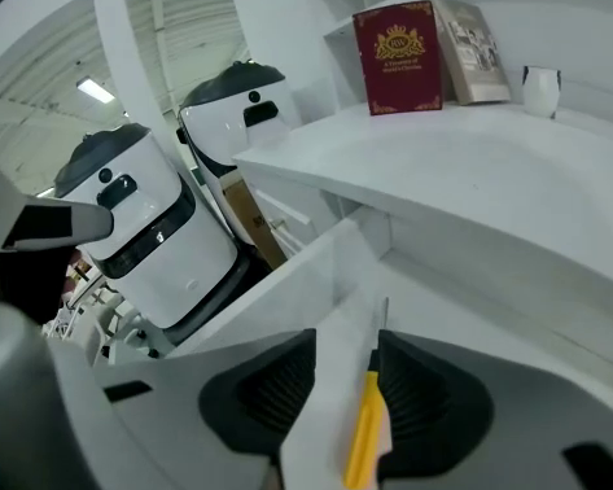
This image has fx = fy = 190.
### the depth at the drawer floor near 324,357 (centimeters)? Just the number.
18.0

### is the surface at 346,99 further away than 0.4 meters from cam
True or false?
True

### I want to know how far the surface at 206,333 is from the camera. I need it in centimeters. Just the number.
15.2

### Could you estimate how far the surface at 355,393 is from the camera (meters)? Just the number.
0.146

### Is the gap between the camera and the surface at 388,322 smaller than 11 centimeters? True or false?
False

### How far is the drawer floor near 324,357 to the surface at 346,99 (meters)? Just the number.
0.694

